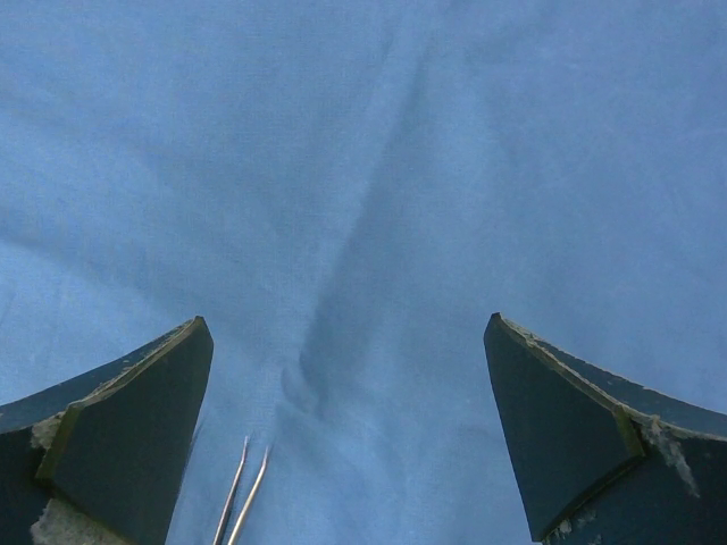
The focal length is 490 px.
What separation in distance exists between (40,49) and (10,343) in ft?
0.466

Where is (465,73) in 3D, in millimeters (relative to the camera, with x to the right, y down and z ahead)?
(58, -114, 282)

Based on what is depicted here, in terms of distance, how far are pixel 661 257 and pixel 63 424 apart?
32.7 cm

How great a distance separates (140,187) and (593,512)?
0.230 metres

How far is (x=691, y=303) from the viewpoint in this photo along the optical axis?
0.307 metres

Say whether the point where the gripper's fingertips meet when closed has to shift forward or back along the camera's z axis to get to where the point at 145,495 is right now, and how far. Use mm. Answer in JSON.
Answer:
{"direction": "back", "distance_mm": 48}

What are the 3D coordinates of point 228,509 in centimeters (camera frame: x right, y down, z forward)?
(-6.6, 11.6, 23.7)

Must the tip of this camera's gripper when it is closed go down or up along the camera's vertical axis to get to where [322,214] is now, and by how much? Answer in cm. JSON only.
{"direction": "up", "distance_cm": 4.8}

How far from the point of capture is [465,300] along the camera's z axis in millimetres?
273

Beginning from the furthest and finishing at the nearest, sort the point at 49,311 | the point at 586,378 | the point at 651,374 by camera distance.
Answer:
the point at 651,374 > the point at 49,311 > the point at 586,378

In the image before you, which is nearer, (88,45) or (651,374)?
(88,45)

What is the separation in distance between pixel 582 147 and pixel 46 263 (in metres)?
0.298

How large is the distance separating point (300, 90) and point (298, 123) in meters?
0.018

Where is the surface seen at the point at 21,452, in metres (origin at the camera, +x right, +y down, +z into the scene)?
(-0.045, 0.024, 0.063)

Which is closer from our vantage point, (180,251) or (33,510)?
(33,510)

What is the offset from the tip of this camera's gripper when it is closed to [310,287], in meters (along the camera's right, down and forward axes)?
(-0.022, -0.009, 0.105)

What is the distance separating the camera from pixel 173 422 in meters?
0.116

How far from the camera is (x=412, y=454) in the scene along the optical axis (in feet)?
0.854

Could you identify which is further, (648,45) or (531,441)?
(648,45)

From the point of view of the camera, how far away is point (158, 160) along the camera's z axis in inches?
9.52

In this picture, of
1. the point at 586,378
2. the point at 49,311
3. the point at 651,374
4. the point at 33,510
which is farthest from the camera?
the point at 651,374

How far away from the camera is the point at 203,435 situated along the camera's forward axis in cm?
23.7

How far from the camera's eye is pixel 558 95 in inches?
11.61

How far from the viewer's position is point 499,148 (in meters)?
0.284

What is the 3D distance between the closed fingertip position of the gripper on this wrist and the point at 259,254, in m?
0.114

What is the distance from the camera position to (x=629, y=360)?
0.965ft

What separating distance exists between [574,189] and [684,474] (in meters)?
0.257
